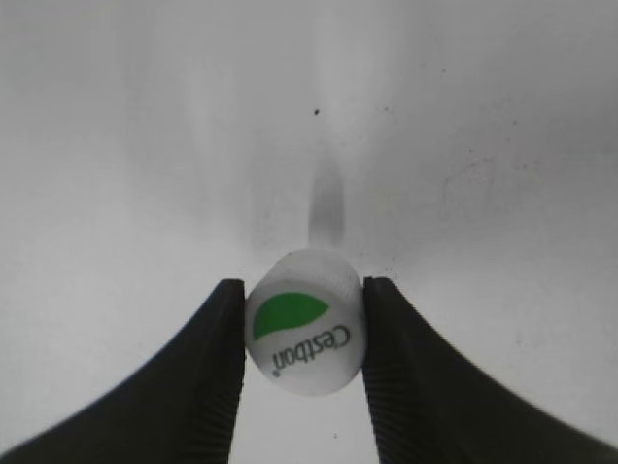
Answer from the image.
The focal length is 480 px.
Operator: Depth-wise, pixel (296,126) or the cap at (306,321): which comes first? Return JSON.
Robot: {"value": "cap at (306,321)"}
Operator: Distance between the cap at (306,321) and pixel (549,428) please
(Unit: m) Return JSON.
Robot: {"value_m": 0.057}
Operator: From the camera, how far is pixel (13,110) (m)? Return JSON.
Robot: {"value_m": 0.144}
